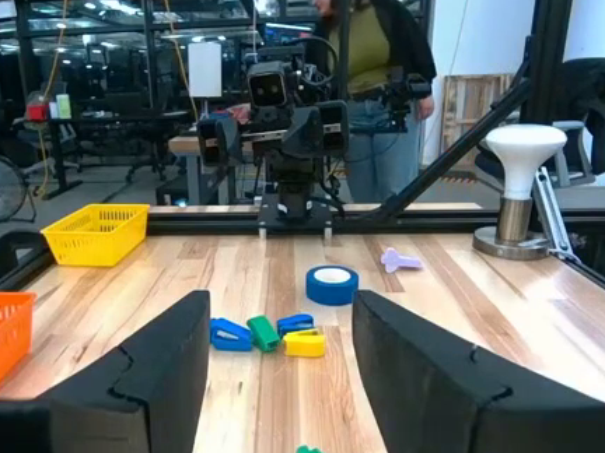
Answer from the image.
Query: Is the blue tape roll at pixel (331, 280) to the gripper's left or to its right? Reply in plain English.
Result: From the hand's current position, the blue tape roll at pixel (331, 280) is to the right.
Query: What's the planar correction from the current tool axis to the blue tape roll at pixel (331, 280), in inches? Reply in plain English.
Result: In gripper coordinates, pointing the fingers straight at the blue tape roll at pixel (331, 280) calls for a shift of 3.7 in right and 7.2 in down.
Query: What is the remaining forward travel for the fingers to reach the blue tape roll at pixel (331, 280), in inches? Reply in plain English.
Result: To be level with the blue tape roll at pixel (331, 280), the gripper must still advance 15.2 in.
